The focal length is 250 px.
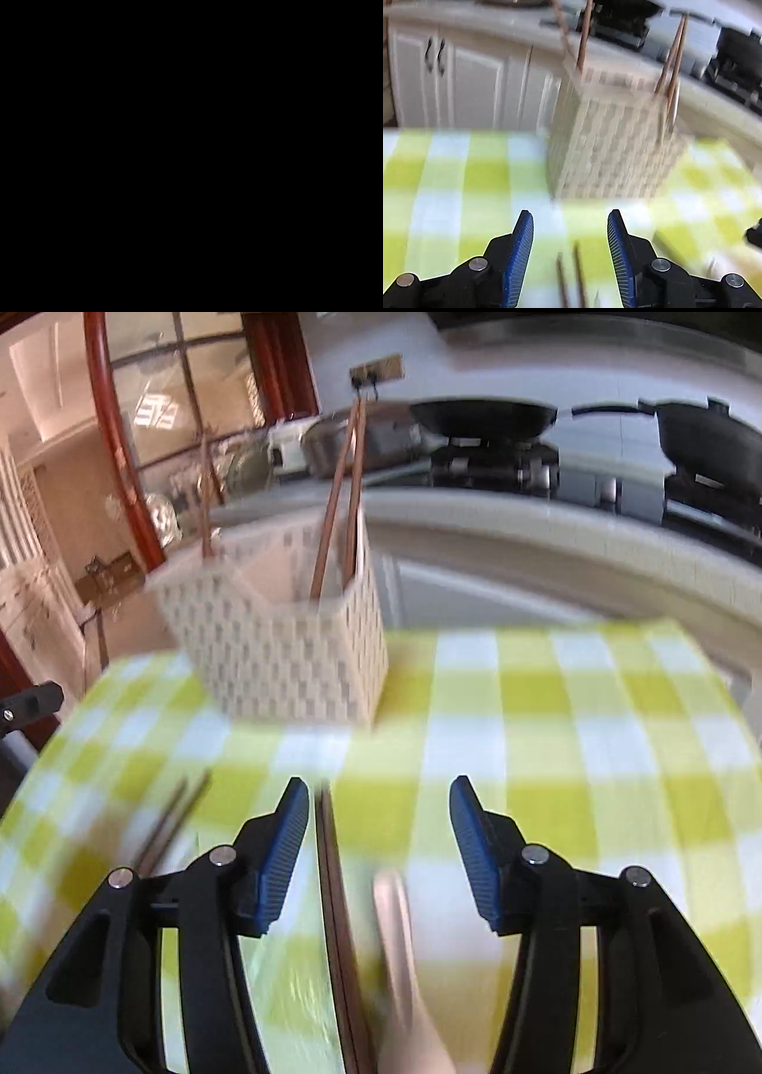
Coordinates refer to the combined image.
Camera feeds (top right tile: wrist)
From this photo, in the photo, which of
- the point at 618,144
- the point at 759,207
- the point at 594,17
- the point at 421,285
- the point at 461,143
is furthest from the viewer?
the point at 594,17

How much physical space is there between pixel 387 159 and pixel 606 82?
0.972 feet

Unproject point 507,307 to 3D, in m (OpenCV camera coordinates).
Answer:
(-0.020, 0.046, 0.063)

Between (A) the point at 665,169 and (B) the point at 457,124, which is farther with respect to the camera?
(B) the point at 457,124

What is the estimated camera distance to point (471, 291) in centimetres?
6.4

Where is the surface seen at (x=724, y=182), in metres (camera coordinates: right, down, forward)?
(0.288, 0.054, 0.405)

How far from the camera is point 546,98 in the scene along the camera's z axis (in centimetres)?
67.2

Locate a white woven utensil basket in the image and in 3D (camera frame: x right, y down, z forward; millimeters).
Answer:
[610,137], at (36, -16, 229)

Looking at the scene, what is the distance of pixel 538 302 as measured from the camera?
189 mm

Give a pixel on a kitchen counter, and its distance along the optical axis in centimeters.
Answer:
[498, 16], 62.4 centimeters

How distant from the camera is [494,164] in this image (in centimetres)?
30.7

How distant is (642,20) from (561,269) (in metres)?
0.74

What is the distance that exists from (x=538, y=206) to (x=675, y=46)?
0.25 meters

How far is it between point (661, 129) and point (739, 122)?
0.39 m

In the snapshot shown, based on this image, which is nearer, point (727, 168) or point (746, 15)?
point (727, 168)

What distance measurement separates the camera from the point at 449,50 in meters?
0.70

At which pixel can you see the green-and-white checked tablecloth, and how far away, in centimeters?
[409,181], 24.8 centimeters

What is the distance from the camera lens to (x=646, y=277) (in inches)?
2.78

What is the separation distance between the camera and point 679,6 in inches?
33.35

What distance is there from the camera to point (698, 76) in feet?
1.85
